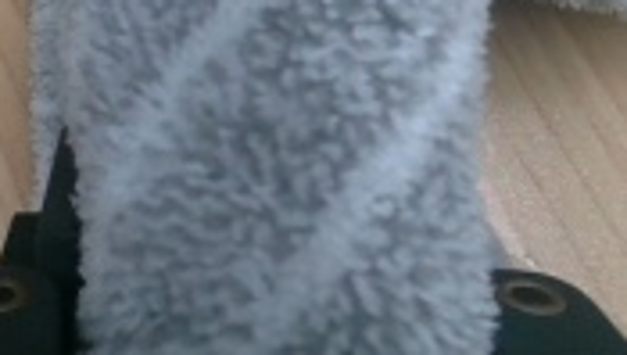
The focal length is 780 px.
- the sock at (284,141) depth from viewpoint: 2.7 inches
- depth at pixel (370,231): 2.6 inches
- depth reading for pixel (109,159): 2.8 inches
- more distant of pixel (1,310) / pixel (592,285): Pixel (592,285)
